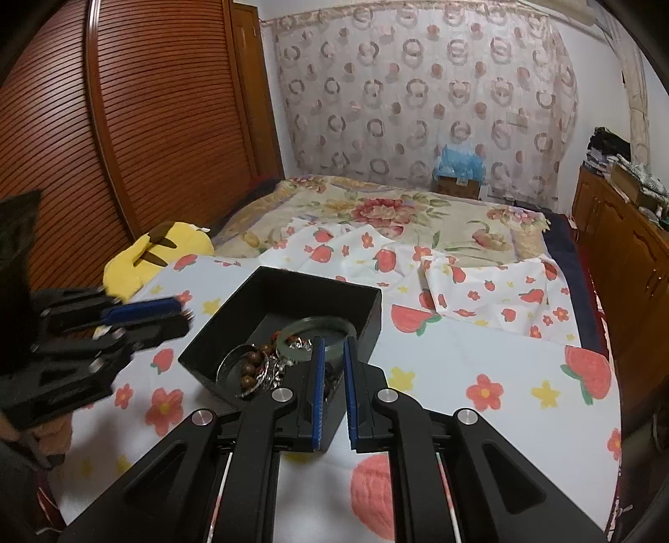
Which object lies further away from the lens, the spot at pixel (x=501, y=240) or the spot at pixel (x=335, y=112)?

spot at pixel (x=335, y=112)

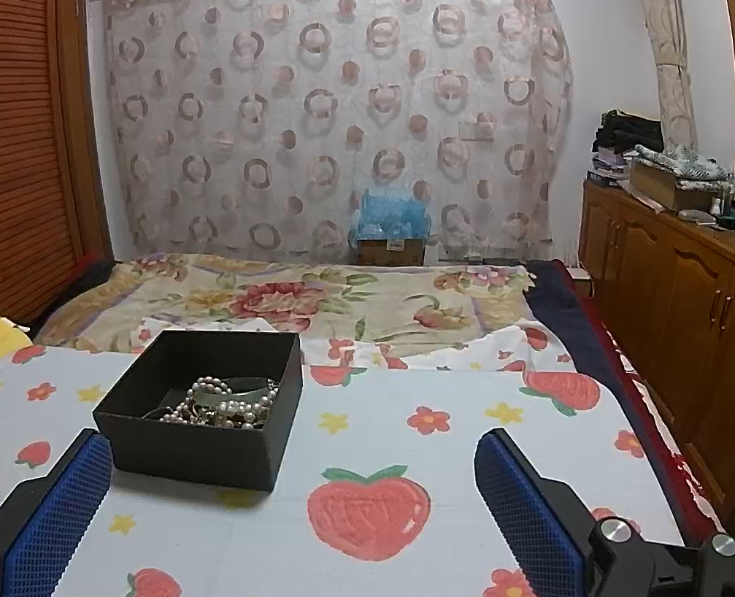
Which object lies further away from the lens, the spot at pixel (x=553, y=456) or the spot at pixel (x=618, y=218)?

spot at pixel (x=618, y=218)

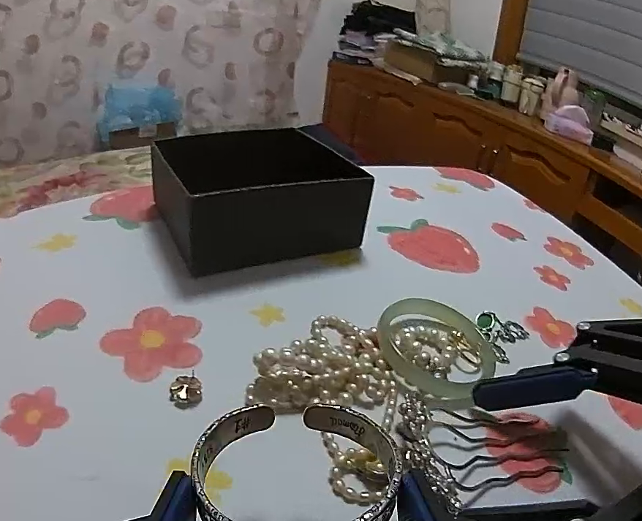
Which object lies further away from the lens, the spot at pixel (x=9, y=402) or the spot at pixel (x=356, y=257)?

spot at pixel (x=356, y=257)

